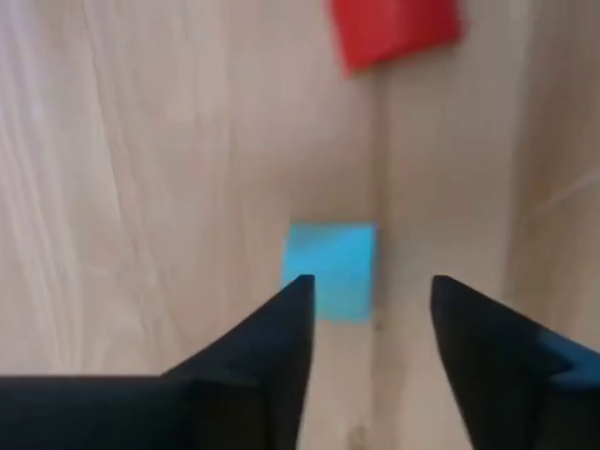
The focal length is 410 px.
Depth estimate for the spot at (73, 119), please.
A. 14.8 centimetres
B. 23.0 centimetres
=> A
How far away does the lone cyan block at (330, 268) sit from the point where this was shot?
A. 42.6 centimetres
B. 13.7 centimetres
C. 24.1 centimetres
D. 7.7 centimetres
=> B
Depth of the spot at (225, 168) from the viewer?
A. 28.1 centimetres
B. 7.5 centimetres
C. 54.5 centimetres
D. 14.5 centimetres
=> D
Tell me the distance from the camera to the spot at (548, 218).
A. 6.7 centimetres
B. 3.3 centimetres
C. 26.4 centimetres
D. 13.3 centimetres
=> D
